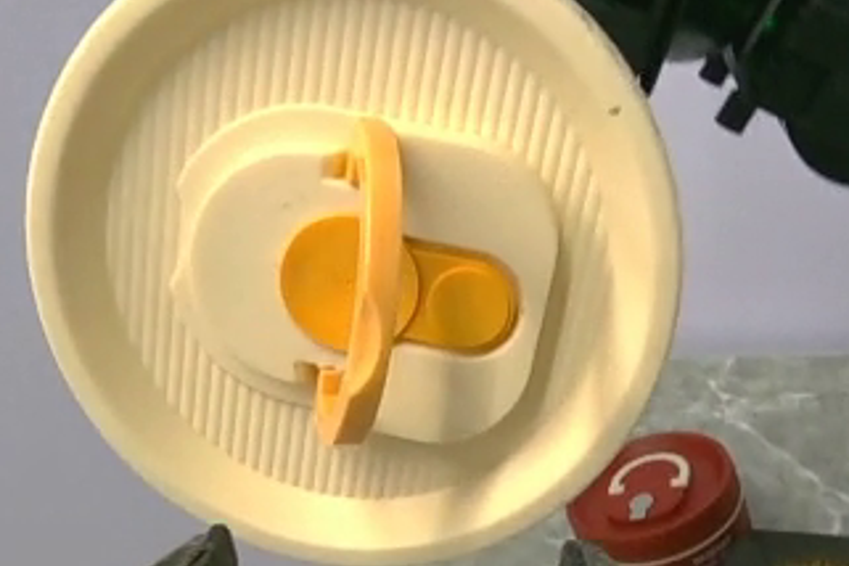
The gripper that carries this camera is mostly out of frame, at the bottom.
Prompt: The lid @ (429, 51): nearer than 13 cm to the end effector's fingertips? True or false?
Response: True

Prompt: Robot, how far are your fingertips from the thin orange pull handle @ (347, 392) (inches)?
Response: 1.2 in

